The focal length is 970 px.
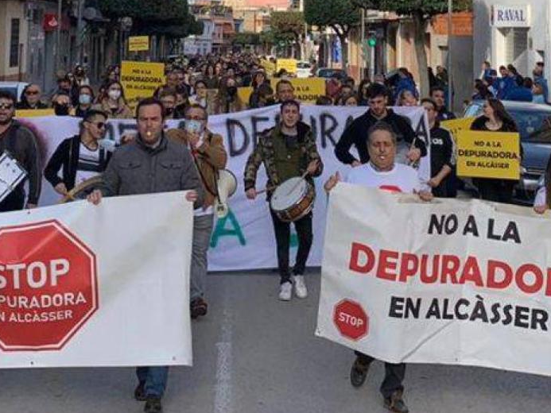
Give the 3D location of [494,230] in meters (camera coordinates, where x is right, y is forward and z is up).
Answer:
(1.39, 6.20, -0.15)

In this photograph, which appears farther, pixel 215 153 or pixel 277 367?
pixel 215 153

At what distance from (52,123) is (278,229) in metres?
2.93

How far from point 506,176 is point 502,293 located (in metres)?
4.73

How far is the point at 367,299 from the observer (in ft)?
20.2

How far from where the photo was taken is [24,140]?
826 centimetres

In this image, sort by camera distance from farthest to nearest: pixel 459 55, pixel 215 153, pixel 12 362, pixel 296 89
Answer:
pixel 459 55, pixel 296 89, pixel 215 153, pixel 12 362

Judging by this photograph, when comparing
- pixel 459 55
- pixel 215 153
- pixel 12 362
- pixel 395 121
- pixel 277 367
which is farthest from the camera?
pixel 459 55

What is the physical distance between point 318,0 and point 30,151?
181 feet

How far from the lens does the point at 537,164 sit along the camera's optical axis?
14637 mm

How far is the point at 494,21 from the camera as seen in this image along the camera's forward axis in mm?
31477

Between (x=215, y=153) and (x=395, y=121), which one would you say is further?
(x=395, y=121)

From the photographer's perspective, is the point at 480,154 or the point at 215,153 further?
the point at 480,154

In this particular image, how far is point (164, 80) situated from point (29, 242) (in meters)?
12.2

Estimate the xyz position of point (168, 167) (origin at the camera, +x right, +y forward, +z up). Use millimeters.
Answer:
(-720, 6472, 264)

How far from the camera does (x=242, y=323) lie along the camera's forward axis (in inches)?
320

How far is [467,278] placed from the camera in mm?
6172

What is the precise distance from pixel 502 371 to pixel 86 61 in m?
50.4

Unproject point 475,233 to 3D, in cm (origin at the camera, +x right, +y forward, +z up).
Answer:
(127, 620, -17)

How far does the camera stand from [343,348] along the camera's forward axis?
7.39 m

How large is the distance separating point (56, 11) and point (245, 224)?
120 ft

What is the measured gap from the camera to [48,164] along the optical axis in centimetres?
841

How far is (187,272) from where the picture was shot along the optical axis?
600 cm
